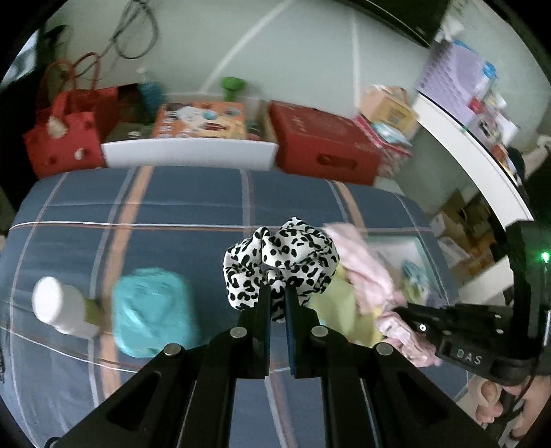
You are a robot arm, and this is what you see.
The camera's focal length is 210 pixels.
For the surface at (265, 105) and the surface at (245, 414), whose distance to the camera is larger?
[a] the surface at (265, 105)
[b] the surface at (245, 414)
a
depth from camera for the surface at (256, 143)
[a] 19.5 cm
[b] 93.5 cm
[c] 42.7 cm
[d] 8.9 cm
c
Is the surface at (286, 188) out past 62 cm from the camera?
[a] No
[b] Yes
a
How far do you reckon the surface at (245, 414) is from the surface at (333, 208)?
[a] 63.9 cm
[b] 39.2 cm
b
